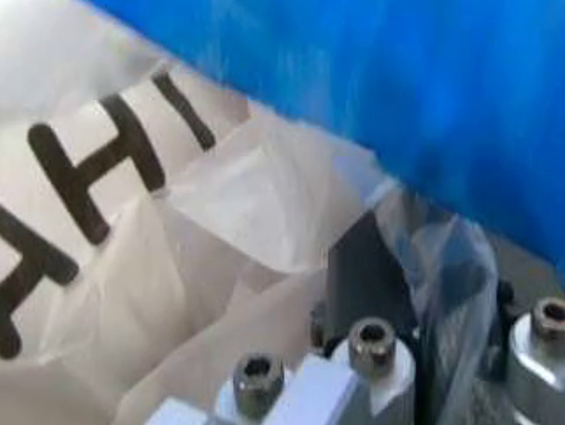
(1) What depth would a depth sensor at the camera report for point <321, 401> in millimetres?
Solution: around 74 mm
(2) Tell me the distance from the viewpoint to point <551, 320>. Give it in millimetres.
Solution: around 86 mm
(3) At what distance from the camera does point <371, 223> appear in millimetres?
Solution: around 119 mm
(4) How far away from the viewer does point <527, 374> sit in millimetres?
Solution: around 86 mm
(5) What distance separates point <371, 223> from point <527, 374> in millimetres?
Solution: around 42 mm
(6) If you stretched a string from point <551, 320> straight to point <321, 401>, how long would it be in millimetres?
Solution: around 40 mm
